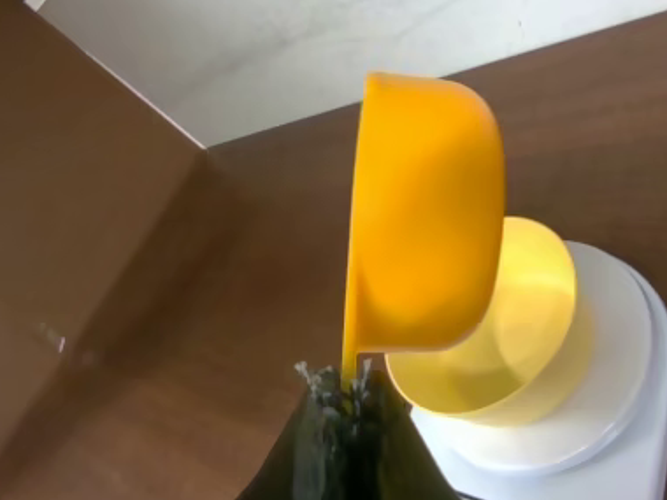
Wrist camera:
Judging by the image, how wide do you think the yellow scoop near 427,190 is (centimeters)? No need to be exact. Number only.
3

